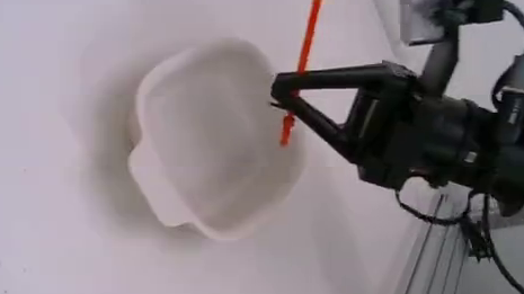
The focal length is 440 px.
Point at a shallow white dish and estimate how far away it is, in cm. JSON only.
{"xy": [209, 163], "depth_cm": 38.9}
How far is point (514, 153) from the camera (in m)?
0.288
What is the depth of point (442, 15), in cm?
26.4
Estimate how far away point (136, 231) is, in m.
0.319
